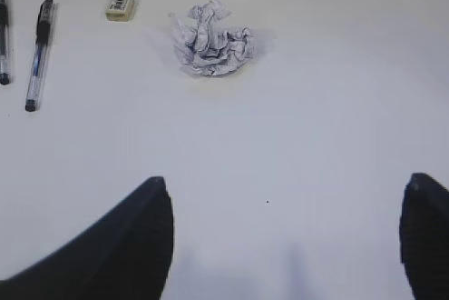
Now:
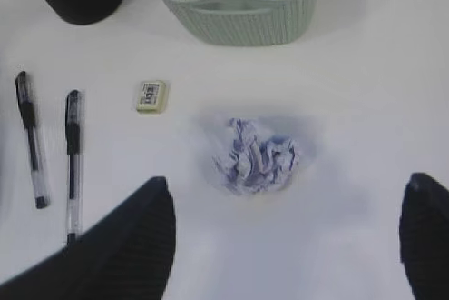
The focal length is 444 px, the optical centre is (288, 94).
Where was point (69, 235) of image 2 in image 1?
[28, 101]
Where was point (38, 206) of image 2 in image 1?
[1, 82]
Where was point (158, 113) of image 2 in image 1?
[126, 20]
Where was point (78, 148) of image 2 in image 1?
[47, 41]
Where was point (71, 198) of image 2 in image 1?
[34, 75]
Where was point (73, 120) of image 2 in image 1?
[44, 19]
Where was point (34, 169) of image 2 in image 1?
[2, 55]
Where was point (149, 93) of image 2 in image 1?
[119, 2]
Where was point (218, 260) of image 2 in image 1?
[171, 124]
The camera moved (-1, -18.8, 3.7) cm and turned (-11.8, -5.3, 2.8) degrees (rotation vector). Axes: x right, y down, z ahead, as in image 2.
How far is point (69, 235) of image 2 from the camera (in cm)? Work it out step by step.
Match in image 1: (28, 101)
Lens distortion: small
Corrected for the turn = (28, 101) rotated by (11.8, 5.3, -2.8) degrees = (76, 22)
Shift in y = 22 - 235 = -213 px
Pixels from centre = 22 - 94 = -72 px
Depth = (focal length * move down - pixels from centre * move ahead) / shift = (444 * (-18.8) - (-72) * 3.7) / (-213) = (-8347.2 - (-266.4)) / (-213) = -8080.8 / (-213) = 37.9 cm
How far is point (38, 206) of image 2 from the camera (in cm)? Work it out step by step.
Match in image 1: (1, 82)
Lens distortion: small
Corrected for the turn = (1, 82) rotated by (11.8, 5.3, -2.8) degrees = (48, 5)
Shift in y = 5 - 206 = -201 px
Pixels from centre = 5 - 94 = -89 px
Depth = (focal length * move down - pixels from centre * move ahead) / shift = (444 * (-18.8) - (-89) * 3.7) / (-201) = (-8347.2 - (-329.3)) / (-201) = -8017.9 / (-201) = 39.9 cm
